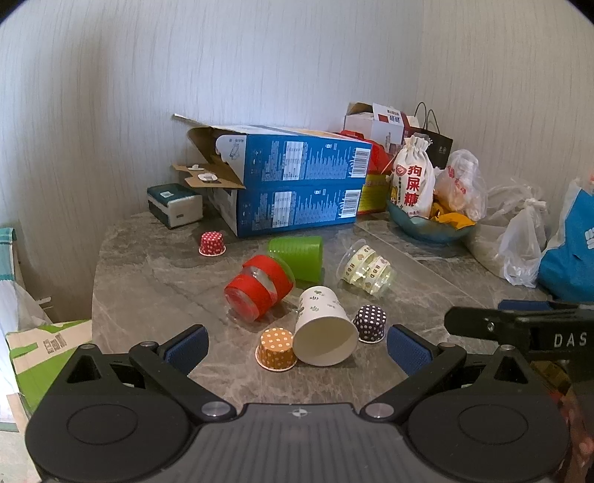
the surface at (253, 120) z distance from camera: 671 mm
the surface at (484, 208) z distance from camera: 557 mm
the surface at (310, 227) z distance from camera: 612 mm
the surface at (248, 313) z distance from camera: 332 mm
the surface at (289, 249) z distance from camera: 405 mm
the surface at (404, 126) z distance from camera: 806 mm
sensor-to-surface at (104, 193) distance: 543 mm
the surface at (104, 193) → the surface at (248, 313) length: 518 mm
